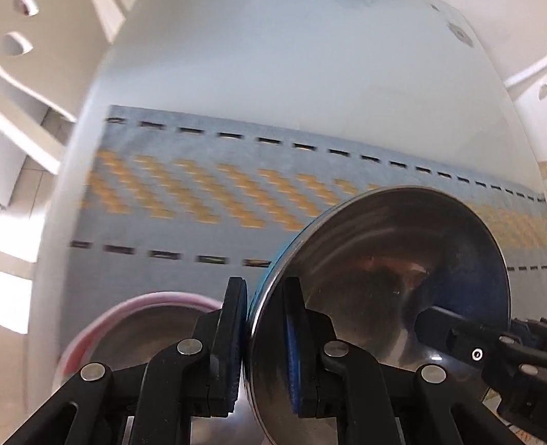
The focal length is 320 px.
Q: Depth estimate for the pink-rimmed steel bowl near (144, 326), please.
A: 174 millimeters.
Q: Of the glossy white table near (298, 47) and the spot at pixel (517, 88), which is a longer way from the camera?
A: The spot at pixel (517, 88).
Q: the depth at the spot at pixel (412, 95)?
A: 391 millimeters.
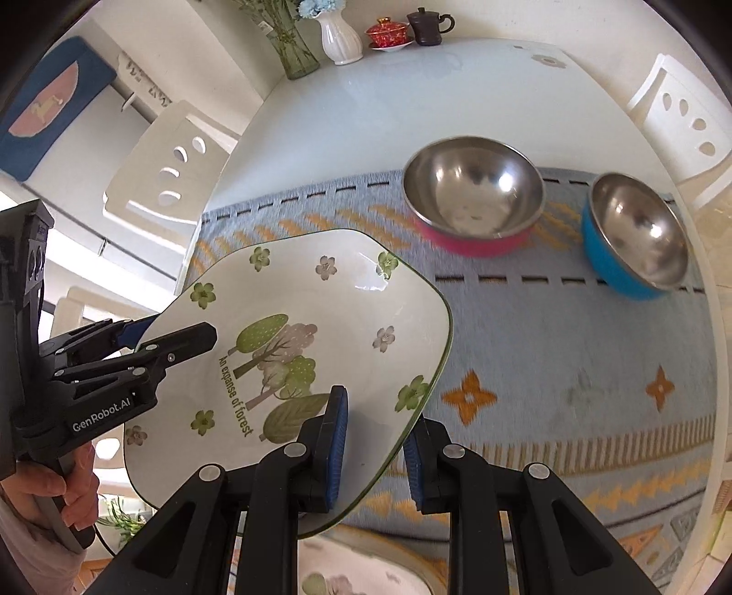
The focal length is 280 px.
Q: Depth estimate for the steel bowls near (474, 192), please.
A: 217 millimeters.
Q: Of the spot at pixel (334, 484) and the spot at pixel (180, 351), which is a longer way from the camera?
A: The spot at pixel (180, 351).
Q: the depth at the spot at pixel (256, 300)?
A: 172 millimeters.
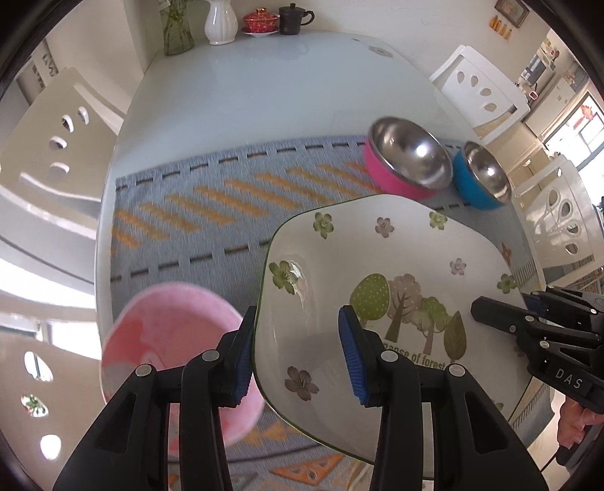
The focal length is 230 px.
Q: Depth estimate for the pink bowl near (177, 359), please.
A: 183 millimeters.
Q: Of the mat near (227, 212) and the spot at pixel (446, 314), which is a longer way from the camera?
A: The mat near (227, 212).
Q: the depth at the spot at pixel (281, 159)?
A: 271 millimeters.
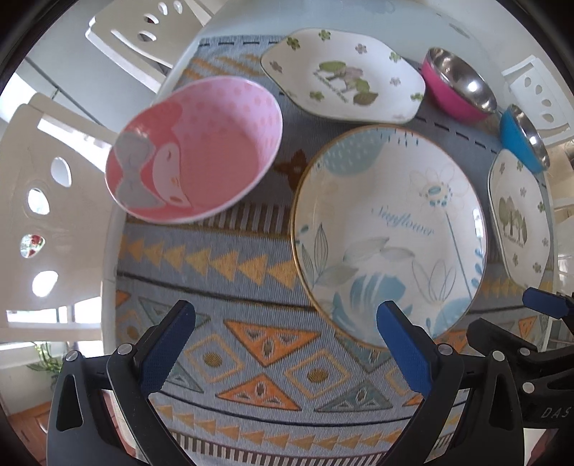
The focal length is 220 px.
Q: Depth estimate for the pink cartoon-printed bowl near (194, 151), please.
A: 183 millimeters.
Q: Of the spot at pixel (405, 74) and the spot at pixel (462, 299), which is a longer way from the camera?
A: The spot at pixel (405, 74).
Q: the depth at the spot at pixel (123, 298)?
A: 168 millimeters.
